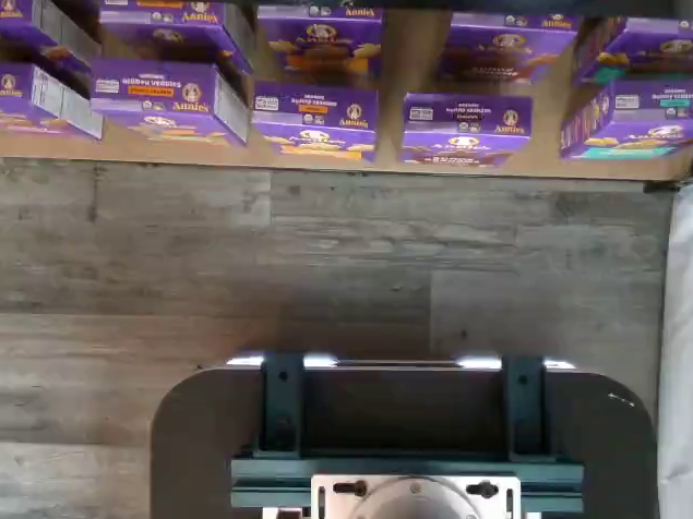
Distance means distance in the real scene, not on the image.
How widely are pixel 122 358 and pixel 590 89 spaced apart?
788 mm

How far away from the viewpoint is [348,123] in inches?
28.75

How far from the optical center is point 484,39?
2.492 ft

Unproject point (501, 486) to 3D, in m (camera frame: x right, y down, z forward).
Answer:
(0.140, 0.205, 0.591)

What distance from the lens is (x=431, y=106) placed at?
0.727 metres

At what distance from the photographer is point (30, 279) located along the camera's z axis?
40.36 inches

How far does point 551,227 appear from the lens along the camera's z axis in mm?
988

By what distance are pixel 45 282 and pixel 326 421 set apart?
0.583 meters

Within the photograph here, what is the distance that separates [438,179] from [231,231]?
0.324 meters

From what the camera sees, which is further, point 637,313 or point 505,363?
point 637,313

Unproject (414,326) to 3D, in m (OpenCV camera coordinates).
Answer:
(0.103, 0.102, 0.996)

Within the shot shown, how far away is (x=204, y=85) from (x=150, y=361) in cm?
46.8

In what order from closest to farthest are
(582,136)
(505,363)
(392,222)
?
(505,363) < (582,136) < (392,222)

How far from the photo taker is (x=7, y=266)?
1.028 m

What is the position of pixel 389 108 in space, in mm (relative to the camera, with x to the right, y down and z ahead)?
(60, -212, 928)

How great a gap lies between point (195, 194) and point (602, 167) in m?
0.595

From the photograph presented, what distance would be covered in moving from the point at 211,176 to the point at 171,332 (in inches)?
9.70

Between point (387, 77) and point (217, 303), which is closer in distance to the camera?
point (387, 77)

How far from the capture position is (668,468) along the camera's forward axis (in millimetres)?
953

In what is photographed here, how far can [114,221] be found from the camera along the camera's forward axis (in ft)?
3.341

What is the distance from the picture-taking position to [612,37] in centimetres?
75.3

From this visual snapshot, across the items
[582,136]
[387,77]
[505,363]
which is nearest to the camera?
[505,363]
